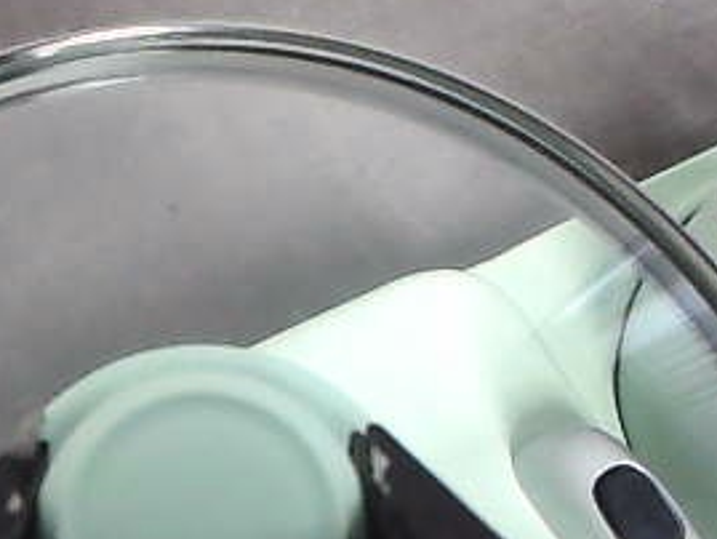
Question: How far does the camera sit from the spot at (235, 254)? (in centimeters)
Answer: About 43.5 cm.

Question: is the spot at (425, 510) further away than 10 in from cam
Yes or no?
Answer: no

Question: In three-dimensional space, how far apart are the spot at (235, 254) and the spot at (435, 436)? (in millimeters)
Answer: Around 115 mm.

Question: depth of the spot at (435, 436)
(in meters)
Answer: 0.356 m.

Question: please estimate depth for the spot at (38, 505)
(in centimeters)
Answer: Around 10.6 cm.

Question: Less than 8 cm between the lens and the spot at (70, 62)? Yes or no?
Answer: no

